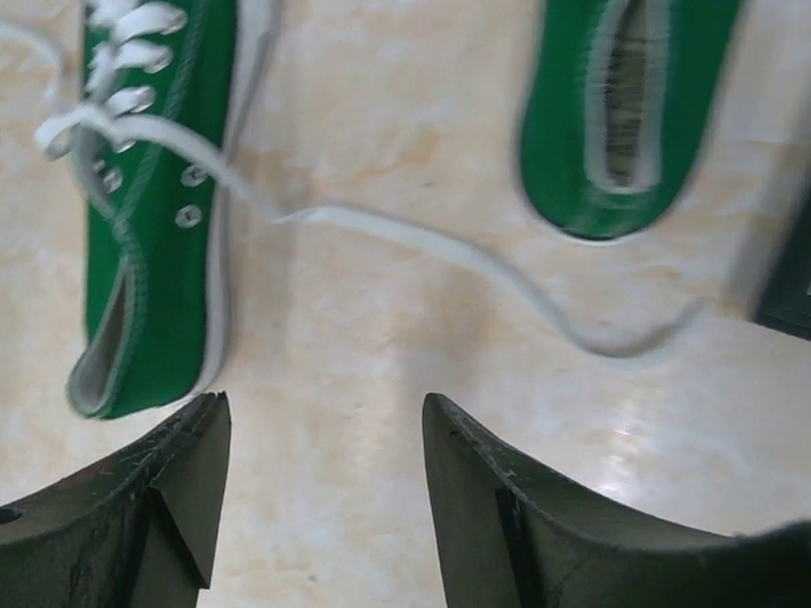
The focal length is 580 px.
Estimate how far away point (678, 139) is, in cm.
18.7
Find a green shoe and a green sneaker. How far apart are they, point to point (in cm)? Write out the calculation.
Green shoe: at (633, 52), depth: about 18.0 cm
Green sneaker: at (177, 50), depth: about 23.5 cm
Offset in the image plane: about 16.1 cm
Depth offset = 23.5 - 18.0 = 5.5 cm
Distance = sqrt(offset in the image plane^2 + depth offset^2) = sqrt(16.1^2 + 5.5^2) = 17.0 cm
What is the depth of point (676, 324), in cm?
23.2
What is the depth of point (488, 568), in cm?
8.5
